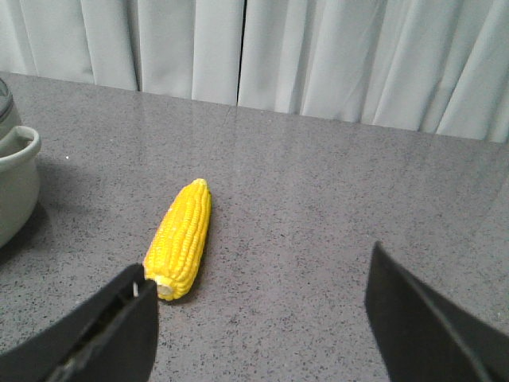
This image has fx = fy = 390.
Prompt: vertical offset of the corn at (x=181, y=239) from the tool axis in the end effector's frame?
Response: Down 11.7 centimetres

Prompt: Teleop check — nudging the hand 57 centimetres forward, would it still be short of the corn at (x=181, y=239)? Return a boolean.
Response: false

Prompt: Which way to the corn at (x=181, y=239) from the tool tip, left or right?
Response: Left!

